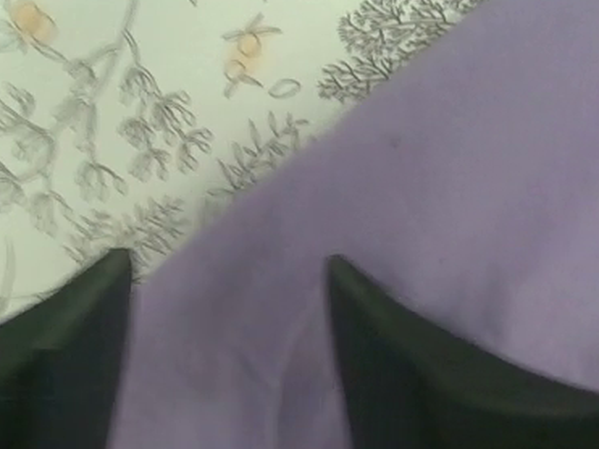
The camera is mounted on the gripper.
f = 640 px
**Tool tip moves 50 mm along its heading. Still short of the cloth at column 546, row 186 afterwards? Answer yes or no.**
No

**Left or right of the claw is the cloth at column 546, row 186? Tell me briefly.**
Right!

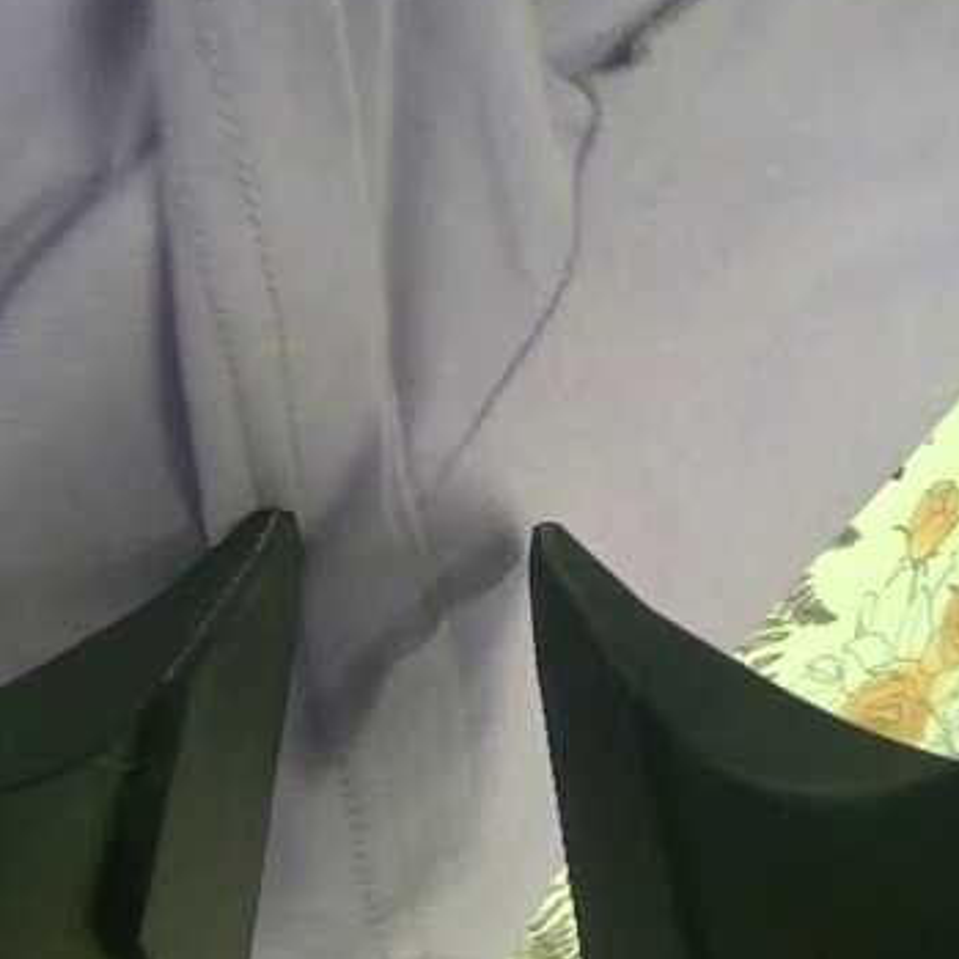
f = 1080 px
**Left or right of the claw is the cloth at column 103, row 147? Tell me briefly.**
Left!

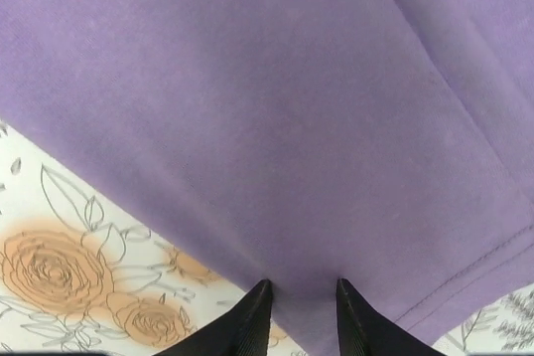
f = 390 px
**Left or right of the claw is the cloth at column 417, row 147? Tell me briefly.**
Right!

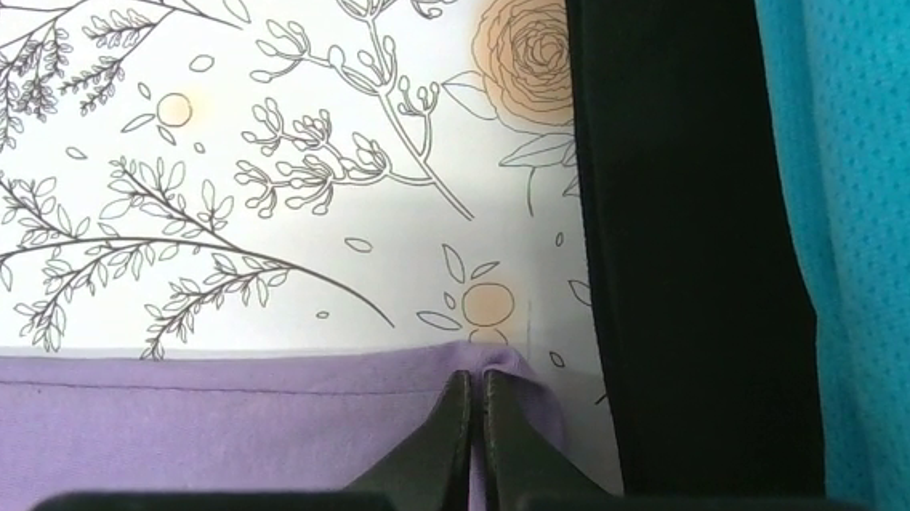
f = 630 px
**Left or right of the claw is the cloth at column 877, row 5? Tell me briefly.**
Right!

